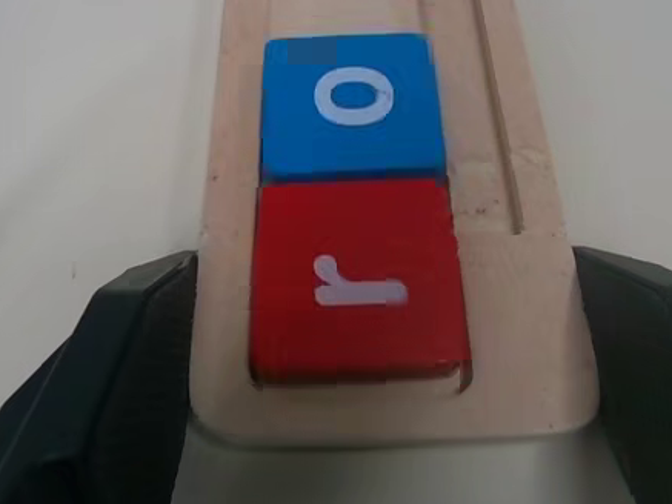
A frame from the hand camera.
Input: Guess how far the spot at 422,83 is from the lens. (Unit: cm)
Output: 10.7
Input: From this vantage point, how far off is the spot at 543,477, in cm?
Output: 9.1
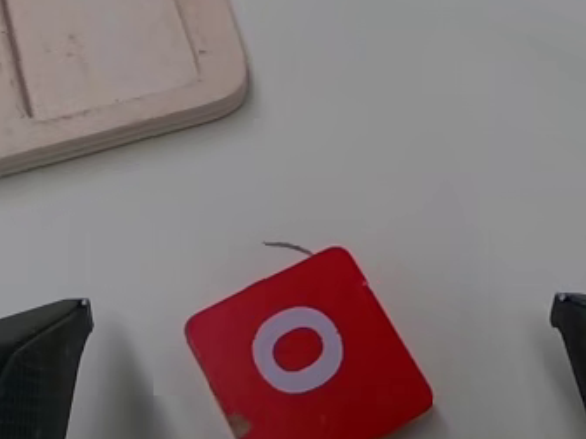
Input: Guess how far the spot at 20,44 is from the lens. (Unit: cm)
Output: 14.1
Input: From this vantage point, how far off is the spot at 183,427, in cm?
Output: 11.8
